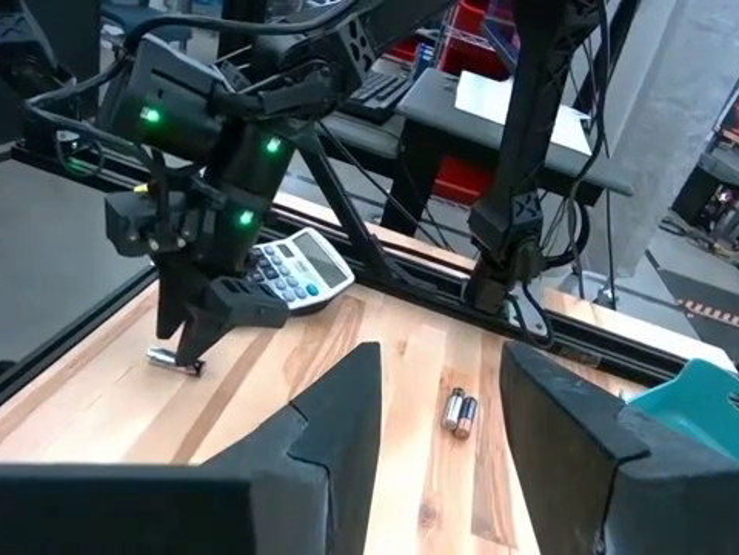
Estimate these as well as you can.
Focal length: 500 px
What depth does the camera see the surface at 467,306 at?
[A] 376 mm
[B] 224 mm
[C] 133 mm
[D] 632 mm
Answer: D
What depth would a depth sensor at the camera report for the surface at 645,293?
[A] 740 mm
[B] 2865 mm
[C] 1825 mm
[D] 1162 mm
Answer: B
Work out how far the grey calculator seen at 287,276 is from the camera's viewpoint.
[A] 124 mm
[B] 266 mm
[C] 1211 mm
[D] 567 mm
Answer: D
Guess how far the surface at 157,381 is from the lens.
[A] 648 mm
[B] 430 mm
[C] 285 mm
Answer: B
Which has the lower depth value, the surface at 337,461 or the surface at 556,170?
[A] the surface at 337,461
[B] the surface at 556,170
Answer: A
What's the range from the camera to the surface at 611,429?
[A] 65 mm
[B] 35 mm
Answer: A
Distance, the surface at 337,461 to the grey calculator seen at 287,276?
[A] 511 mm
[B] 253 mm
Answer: A
